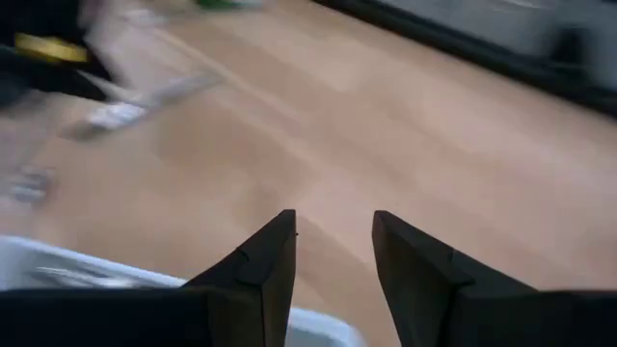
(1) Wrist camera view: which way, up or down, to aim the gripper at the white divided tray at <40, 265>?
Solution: down
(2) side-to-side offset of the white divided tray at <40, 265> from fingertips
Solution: 0.302 m to the left
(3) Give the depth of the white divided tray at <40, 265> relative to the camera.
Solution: 0.337 m
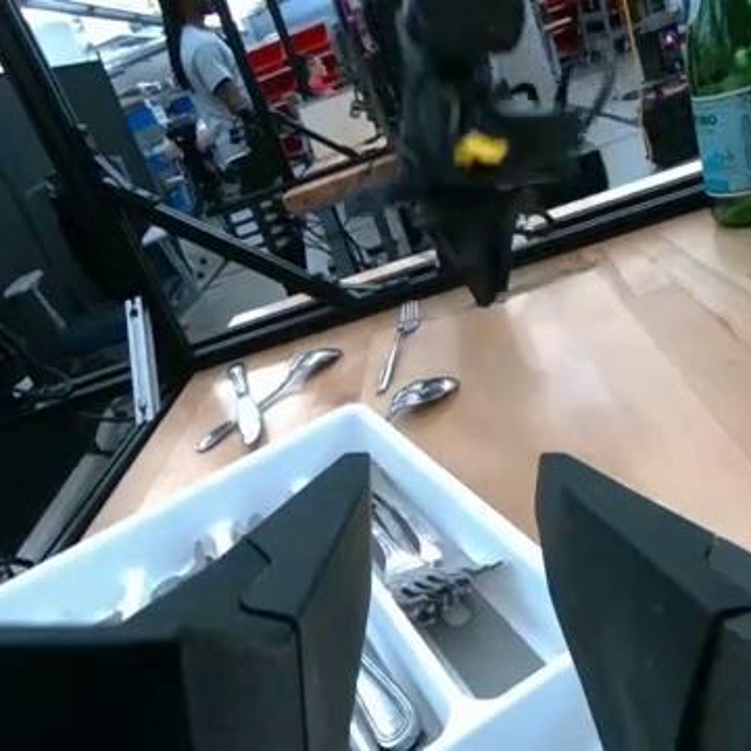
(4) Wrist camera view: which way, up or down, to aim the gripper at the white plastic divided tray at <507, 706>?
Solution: down
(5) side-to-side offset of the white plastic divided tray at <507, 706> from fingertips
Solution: 0.027 m to the right
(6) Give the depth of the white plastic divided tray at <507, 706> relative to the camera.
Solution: 0.228 m
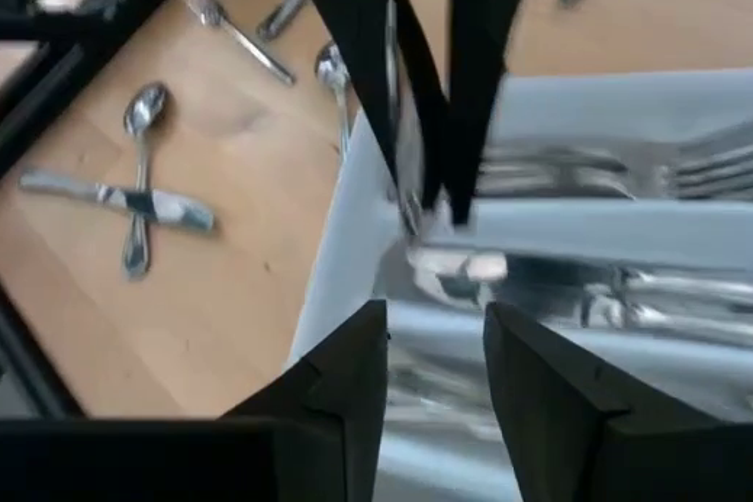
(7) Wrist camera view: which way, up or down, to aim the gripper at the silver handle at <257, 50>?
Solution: up
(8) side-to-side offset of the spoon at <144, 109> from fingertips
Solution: 0.224 m to the left
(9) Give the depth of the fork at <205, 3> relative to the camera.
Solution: 0.429 m
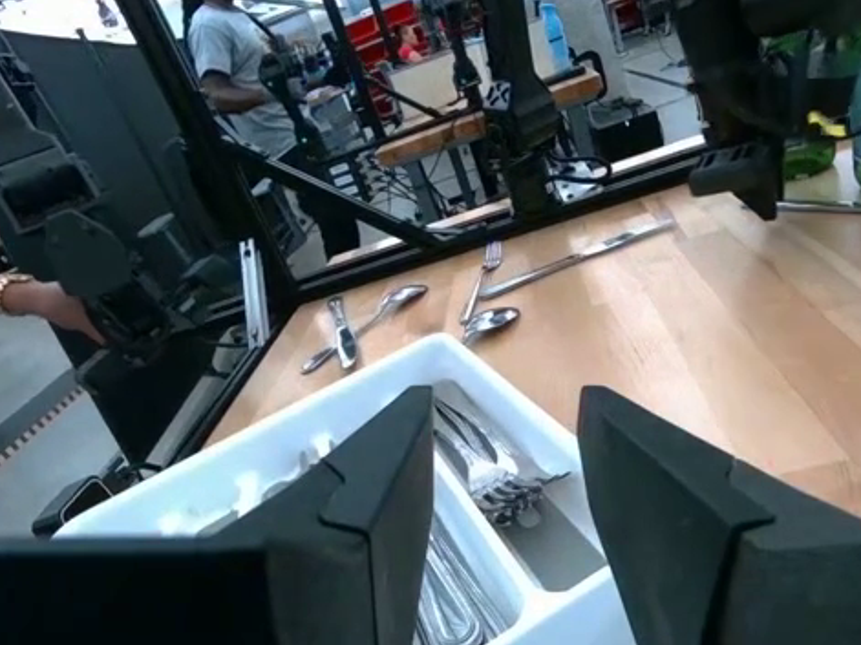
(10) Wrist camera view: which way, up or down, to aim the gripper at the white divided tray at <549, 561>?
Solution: down
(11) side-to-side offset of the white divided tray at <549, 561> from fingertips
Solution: 0.037 m to the right
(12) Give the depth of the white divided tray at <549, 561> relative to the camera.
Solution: 0.295 m
